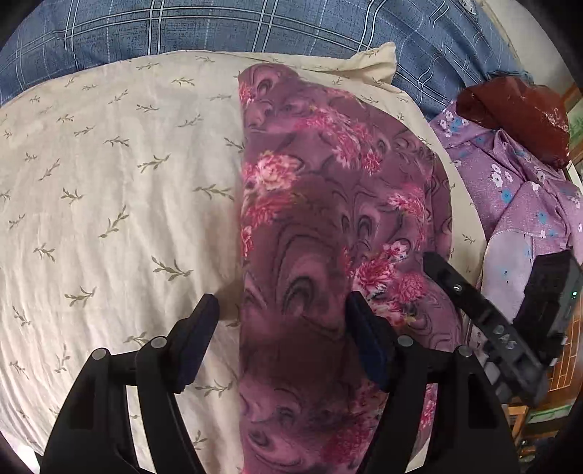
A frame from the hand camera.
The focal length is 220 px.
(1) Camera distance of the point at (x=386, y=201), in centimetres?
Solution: about 14.0 cm
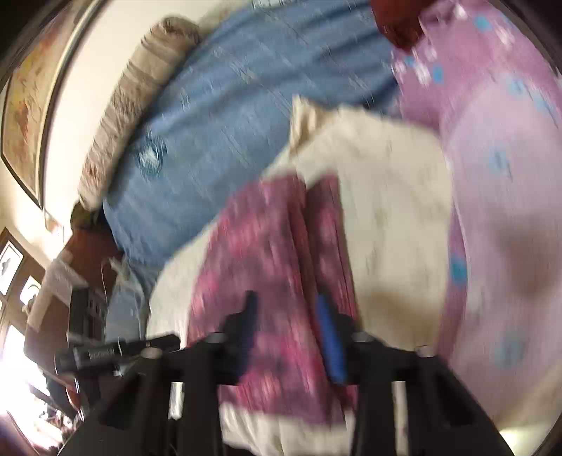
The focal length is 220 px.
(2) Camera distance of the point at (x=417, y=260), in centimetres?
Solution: about 15.0 cm
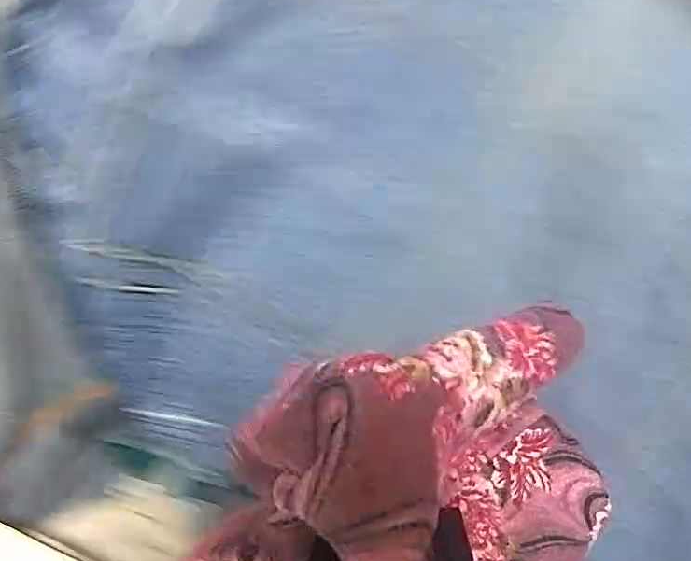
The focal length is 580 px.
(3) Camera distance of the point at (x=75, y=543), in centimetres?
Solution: about 23.6 cm
